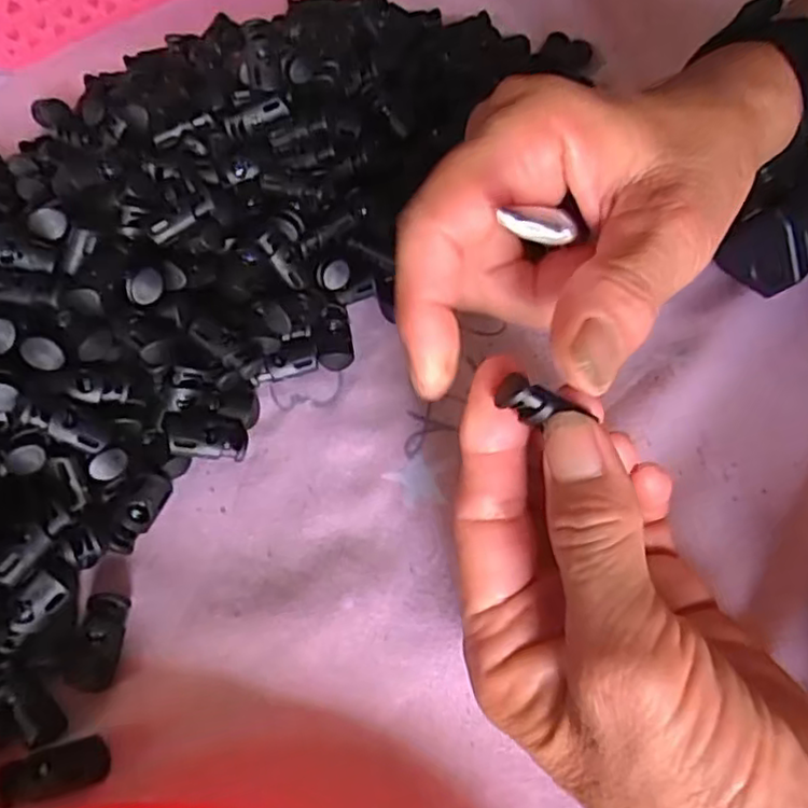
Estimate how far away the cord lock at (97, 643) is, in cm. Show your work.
Edges: (112, 593), (85, 693)
Actual size ≈ 3.2 cm
Size in the image = √((112 - 85)² + (693 - 593)²) = 104 px
Focal length ≈ 710 px
Distance = focal length × actual size / size in the image = 710 × 3.2 / 104 = 21.8 cm
